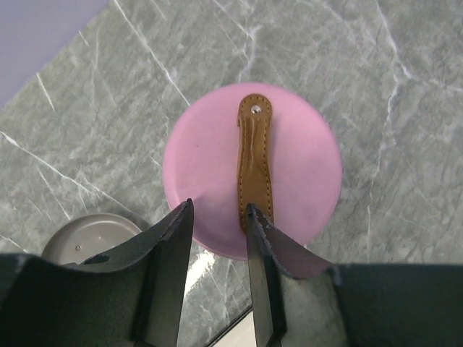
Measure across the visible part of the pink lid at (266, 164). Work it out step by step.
Physical span: about 10.4 cm
Opposite edges: (165, 190), (337, 146)
Apparent span = sqrt((337 - 165)^2 + (190 - 146)^2) = 178 px
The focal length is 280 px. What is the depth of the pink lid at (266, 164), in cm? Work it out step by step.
Depth = focal length * physical span / apparent span = 280 * 10.4 / 178 = 16.4 cm
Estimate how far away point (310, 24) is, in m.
0.366
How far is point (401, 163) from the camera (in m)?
0.320
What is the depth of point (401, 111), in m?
0.332
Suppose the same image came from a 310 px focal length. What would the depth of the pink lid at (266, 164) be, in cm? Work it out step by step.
Depth = focal length * physical span / apparent span = 310 * 10.4 / 178 = 18.1 cm
